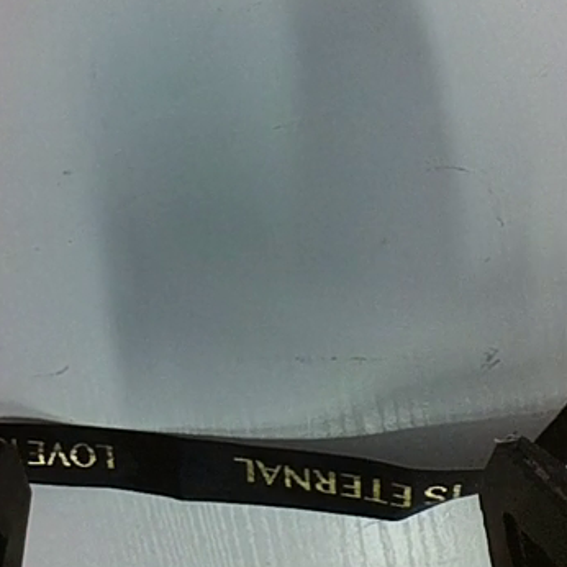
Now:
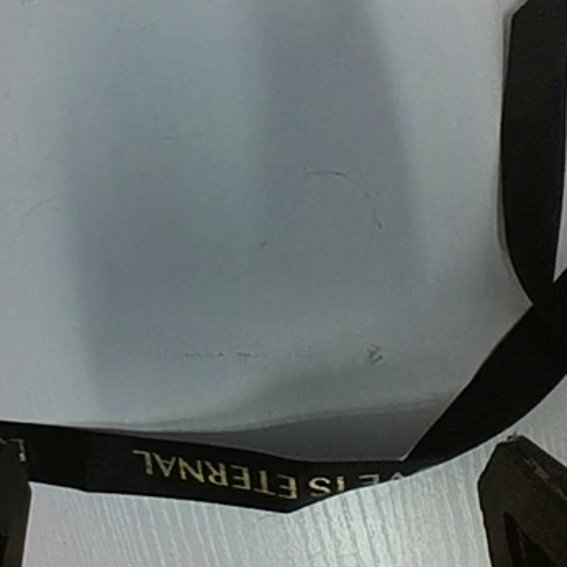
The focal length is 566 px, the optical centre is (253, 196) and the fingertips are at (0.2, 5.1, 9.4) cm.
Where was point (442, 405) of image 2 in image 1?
[555, 409]
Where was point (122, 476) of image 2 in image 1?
[220, 484]
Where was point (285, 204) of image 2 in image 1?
[407, 199]
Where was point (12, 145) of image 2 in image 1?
[101, 132]
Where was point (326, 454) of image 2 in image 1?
[445, 462]
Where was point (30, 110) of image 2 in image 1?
[121, 94]
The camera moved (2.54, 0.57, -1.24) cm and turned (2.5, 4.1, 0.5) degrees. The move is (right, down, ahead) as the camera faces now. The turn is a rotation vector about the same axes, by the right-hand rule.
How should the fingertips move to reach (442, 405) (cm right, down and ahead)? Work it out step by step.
In image 1: (555, 409)
Lens distortion: too large to triangulate
Depth by eye ≈ 17.6 cm
Right of the camera ≈ 6.4 cm
Down from the camera ≈ 7.1 cm
Offset = (right, down, depth) - fingertips = (6.4, 7.1, 17.6) - (0.2, 5.1, 9.4) = (6.2, 2.0, 8.2) cm
Between the fingers? no
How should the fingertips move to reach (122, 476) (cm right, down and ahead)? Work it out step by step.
In image 1: (220, 484)
Lens distortion: too large to triangulate
Depth by eye ≈ 18.7 cm
Right of the camera ≈ -4.8 cm
Down from the camera ≈ 10.3 cm
Offset = (right, down, depth) - fingertips = (-4.8, 10.3, 18.7) - (0.2, 5.1, 9.4) = (-5.0, 5.2, 9.3) cm
Between the fingers? no
